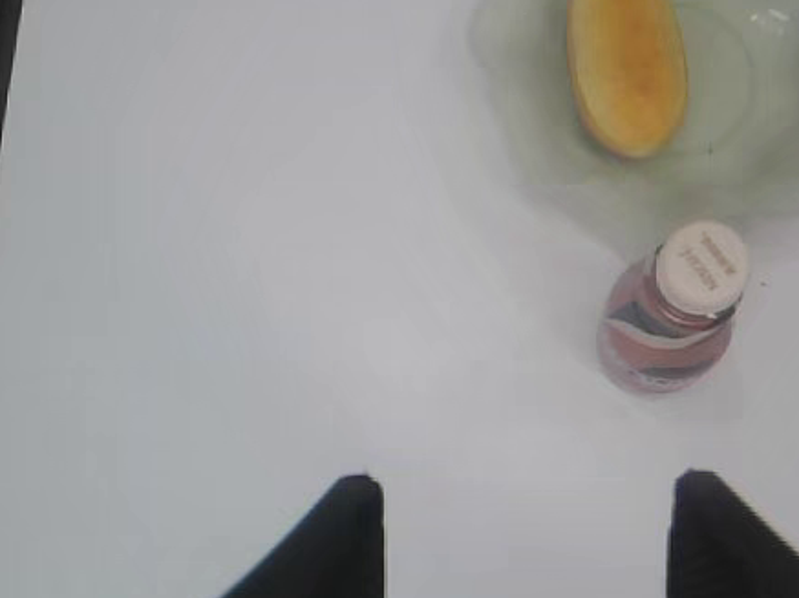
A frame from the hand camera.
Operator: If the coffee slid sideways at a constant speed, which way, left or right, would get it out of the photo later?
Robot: left
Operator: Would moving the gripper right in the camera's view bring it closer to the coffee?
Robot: yes
